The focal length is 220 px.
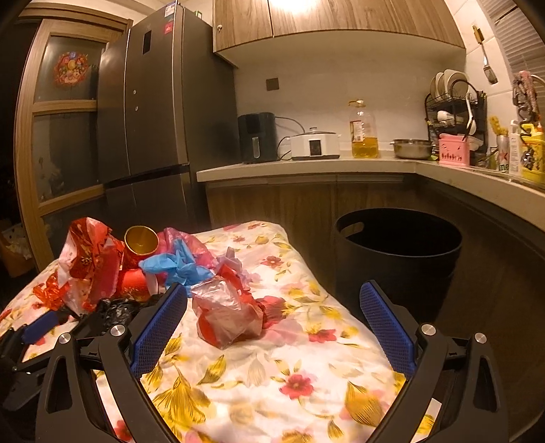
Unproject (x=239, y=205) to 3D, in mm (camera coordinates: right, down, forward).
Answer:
(-154, -72, 1005)

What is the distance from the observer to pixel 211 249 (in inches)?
19.53

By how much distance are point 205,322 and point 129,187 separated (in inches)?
43.45

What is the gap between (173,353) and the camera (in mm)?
192

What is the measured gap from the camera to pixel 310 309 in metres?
0.263

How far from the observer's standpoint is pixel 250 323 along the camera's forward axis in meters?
0.209

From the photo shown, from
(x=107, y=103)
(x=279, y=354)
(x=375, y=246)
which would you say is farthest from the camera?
(x=107, y=103)

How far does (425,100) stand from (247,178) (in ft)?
4.276

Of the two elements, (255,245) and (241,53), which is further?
(241,53)

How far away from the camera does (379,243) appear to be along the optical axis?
424mm

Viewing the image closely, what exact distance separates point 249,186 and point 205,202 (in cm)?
26.2

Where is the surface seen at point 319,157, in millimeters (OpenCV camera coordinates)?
(238, -325, 1053)

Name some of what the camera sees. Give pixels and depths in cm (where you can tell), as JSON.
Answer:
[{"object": "clear-red bag", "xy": [228, 316]}, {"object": "bin", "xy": [400, 241], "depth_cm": 40.2}]

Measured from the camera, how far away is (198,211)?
1.011 meters

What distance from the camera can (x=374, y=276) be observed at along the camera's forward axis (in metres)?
0.249

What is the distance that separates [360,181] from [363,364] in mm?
773

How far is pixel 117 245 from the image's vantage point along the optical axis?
0.847 ft

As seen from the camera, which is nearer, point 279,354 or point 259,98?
point 279,354
